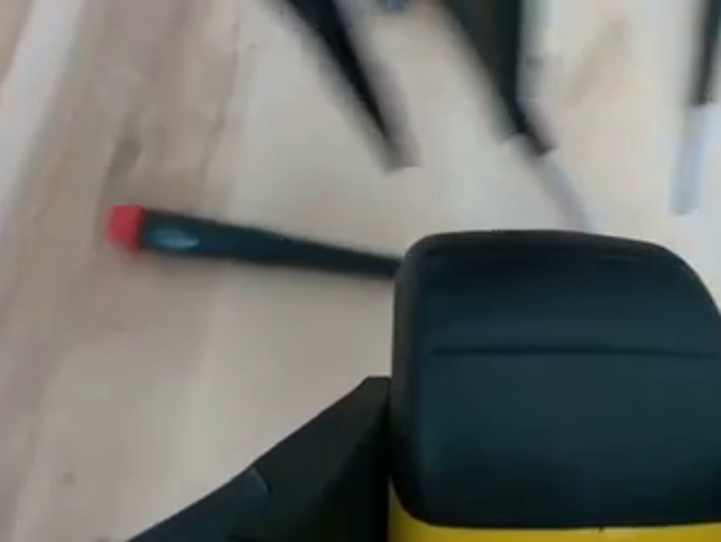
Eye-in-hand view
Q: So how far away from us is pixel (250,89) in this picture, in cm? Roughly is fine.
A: Pixel (250,89) sits about 30 cm away.
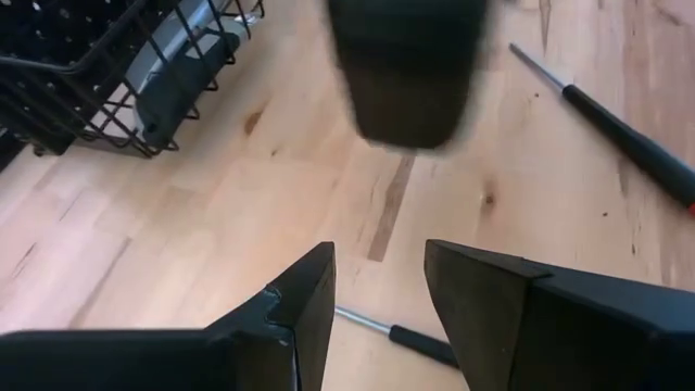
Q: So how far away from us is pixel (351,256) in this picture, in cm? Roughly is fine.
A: Pixel (351,256) sits about 21 cm away.
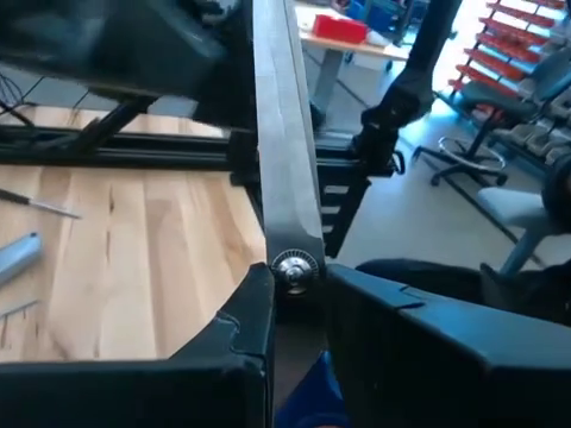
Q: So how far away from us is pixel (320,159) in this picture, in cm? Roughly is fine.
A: Pixel (320,159) sits about 65 cm away.
